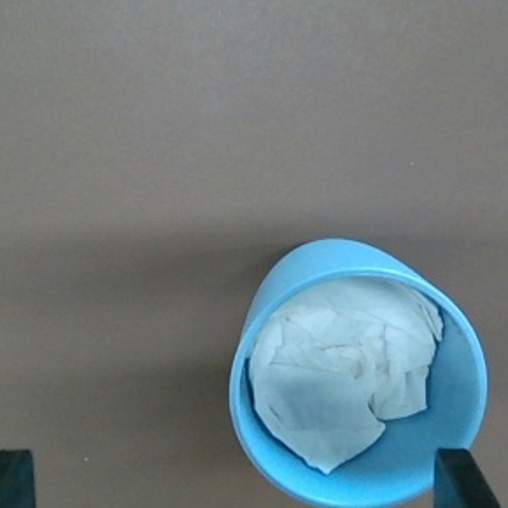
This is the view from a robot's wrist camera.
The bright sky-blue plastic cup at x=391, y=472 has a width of 7.9 centimetres.
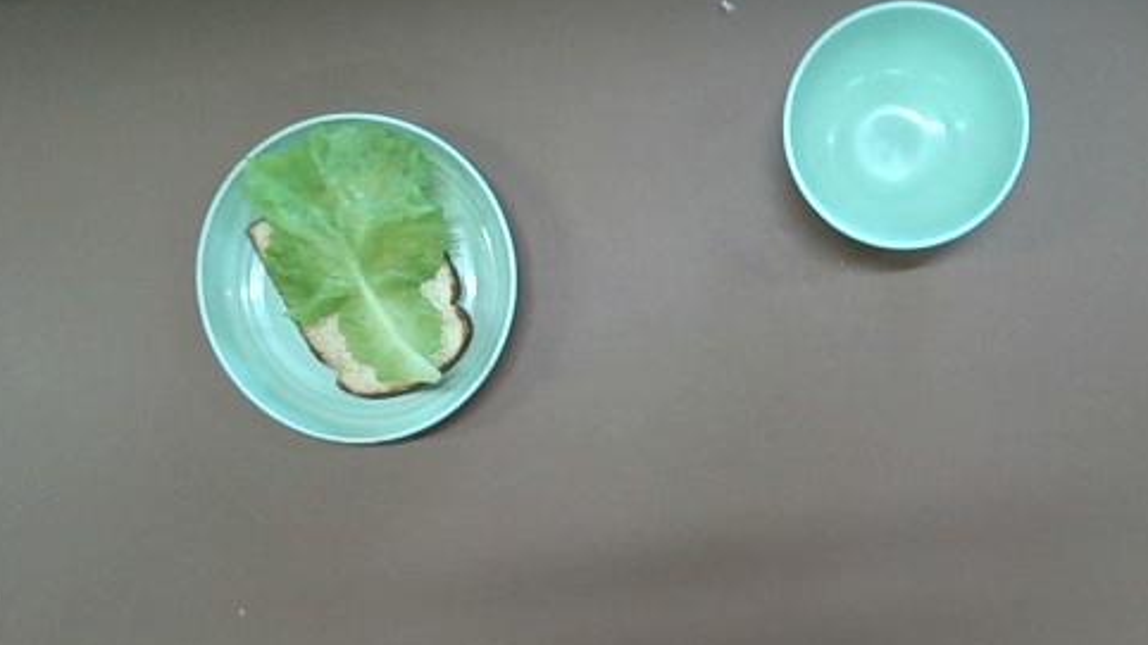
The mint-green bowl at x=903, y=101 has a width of 13.4 centimetres.
